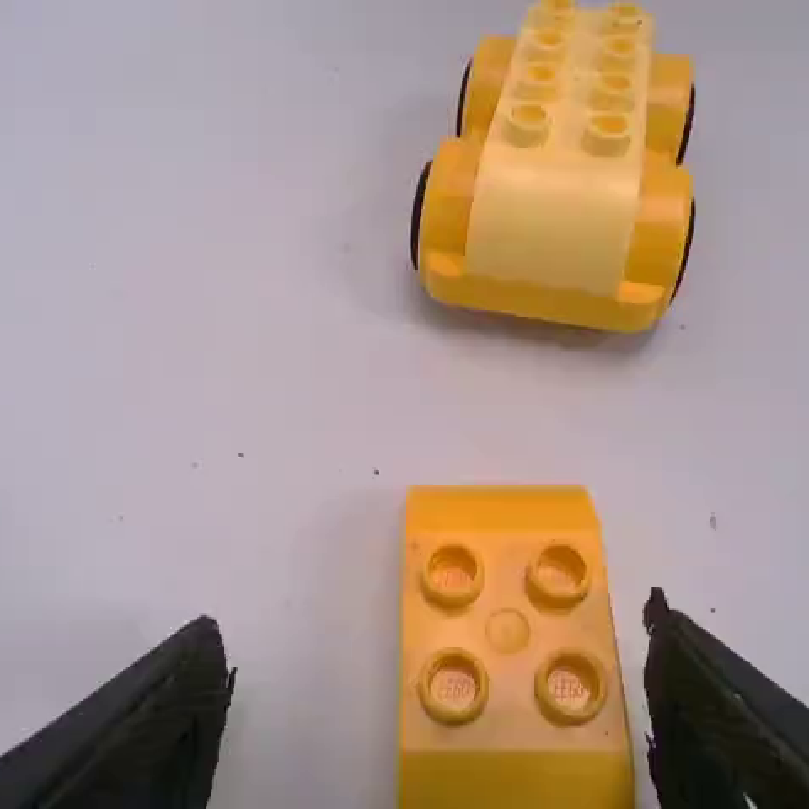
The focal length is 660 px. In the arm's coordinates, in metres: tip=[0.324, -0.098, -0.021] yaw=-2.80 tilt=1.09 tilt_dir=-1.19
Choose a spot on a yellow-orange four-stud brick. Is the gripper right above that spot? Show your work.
Yellow-orange four-stud brick: pixel (508, 629)
Going straight down, the gripper lands at: (437, 649)
Error right in the picture ≈ 0.011 m
Error up in the picture ≈ 0.000 m
Picture right, in the arm's axes = (cos(yaw), sin(yaw)) = (cos(-2.80), sin(-2.80)) = (-0.942, -0.335)
Picture up, in the arm's axes = (-sin(yaw), cos(yaw)) = (0.335, -0.942)
Move = error right × picture right + error up × picture up = 0.011 × (-0.942, -0.335) + 0.000 × (0.335, -0.942) = (-0.010, -0.004) m
Target = tip + move = (0.324, -0.098) + (-0.010, -0.004) = (0.314, -0.102) m
Distance to move = √((-0.010)² + (-0.004)²) = 0.011 m
Lined up (within 0.02 m)? 0.011 < 0.02, so yes
